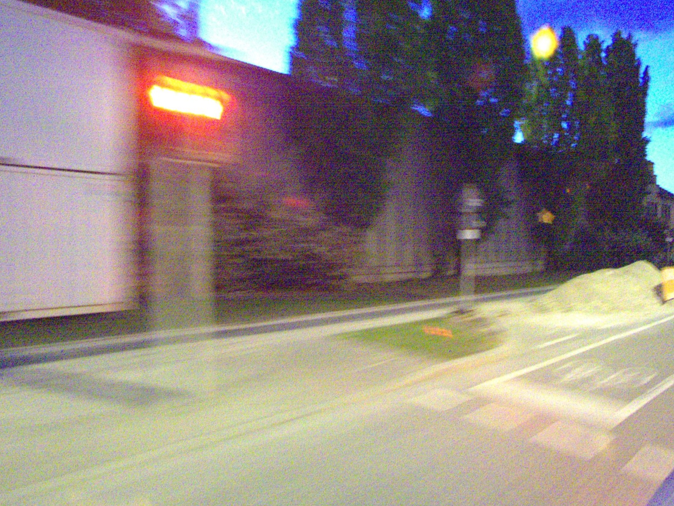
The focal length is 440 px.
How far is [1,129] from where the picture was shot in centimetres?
748

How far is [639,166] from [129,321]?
3549cm

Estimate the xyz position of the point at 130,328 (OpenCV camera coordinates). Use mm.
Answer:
(-3795, 1324, 8107)

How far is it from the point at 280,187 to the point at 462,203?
641 cm

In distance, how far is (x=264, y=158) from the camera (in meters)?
15.9

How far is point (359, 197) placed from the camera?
15235 mm

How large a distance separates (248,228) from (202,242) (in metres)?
1.53

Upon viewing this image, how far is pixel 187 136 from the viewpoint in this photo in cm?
407

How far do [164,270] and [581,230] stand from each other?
99.5 ft

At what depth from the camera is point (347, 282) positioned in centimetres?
1714

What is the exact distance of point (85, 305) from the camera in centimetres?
829

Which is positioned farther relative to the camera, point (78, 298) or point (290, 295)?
point (290, 295)

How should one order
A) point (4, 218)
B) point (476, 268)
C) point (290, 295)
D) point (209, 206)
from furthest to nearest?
point (476, 268) → point (290, 295) → point (209, 206) → point (4, 218)

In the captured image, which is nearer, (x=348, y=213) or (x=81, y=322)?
(x=81, y=322)

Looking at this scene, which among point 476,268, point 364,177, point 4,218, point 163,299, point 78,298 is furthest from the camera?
point 476,268

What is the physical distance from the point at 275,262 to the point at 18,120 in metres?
7.65

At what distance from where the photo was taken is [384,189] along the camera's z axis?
16117 mm

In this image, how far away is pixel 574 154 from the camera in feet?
83.4

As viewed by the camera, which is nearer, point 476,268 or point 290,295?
point 290,295

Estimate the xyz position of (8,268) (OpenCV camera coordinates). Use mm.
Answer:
(-5632, 258, 7570)

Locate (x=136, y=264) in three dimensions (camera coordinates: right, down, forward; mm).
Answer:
(-6066, 322, 13308)

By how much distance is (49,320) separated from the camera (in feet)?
27.1

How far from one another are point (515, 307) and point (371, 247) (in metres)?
8.45
